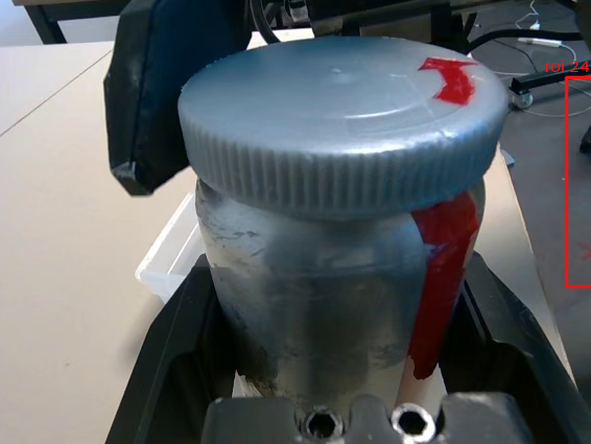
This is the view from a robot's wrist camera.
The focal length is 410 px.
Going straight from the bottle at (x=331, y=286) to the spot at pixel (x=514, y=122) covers 183 centimeters.
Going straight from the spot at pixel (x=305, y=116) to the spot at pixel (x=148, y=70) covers 3 centimeters.
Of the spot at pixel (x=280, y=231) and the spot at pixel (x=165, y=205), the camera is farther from the spot at pixel (x=165, y=205).
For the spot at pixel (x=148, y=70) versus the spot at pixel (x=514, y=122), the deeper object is the spot at pixel (x=514, y=122).
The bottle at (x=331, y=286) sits 7 centimeters from the camera.
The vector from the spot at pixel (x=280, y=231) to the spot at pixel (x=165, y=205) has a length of 33 centimeters.
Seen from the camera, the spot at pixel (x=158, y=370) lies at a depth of 8 centimeters.
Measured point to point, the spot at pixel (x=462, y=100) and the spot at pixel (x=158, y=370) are 8 centimeters apart.
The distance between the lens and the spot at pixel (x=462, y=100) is 7 centimeters.
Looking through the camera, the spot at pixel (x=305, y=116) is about 7 centimeters away.
